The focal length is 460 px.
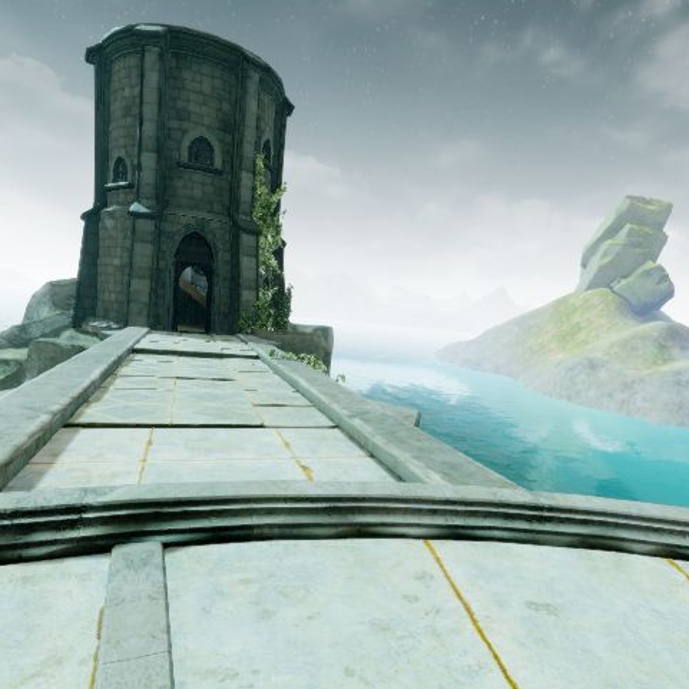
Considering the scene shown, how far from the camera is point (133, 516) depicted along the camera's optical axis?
2403 mm

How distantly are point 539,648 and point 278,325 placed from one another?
62.7ft

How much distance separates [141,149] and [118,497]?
16.3 metres

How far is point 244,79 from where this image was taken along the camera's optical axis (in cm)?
1666

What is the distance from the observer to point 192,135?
16.2m

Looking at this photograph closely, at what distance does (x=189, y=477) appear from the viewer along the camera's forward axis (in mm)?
3515

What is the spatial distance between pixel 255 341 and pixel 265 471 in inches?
408

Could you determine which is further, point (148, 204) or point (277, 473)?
point (148, 204)

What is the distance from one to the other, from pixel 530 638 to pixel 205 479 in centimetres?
250

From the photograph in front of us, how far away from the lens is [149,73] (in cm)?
1556

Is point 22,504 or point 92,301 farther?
point 92,301

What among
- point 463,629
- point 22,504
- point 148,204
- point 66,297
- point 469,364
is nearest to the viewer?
point 463,629

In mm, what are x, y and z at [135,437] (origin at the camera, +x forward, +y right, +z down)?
(4383, -2030, 920)

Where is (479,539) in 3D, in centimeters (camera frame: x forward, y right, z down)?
(270, 82, 119)

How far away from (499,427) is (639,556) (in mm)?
44208

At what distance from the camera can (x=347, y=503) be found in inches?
109

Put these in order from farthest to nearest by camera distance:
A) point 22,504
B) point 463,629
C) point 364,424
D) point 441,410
point 441,410 → point 364,424 → point 22,504 → point 463,629

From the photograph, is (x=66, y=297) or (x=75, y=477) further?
(x=66, y=297)

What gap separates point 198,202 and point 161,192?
4.02ft

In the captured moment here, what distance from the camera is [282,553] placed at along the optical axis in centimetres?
238

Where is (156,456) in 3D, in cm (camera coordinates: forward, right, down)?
(393, -164, 99)

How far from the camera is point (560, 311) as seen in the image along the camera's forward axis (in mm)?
64361

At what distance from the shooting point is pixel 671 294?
200 ft
